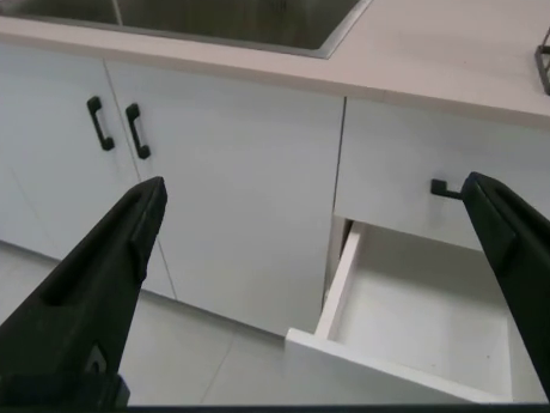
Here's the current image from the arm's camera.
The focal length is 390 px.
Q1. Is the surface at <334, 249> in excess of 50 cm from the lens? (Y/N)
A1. Y

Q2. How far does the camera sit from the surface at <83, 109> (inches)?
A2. Around 27.4 in

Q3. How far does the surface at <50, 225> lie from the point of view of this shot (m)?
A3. Around 0.983 m

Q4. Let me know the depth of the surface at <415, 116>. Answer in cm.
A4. Around 48.7 cm

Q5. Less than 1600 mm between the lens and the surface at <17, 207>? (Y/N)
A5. Y

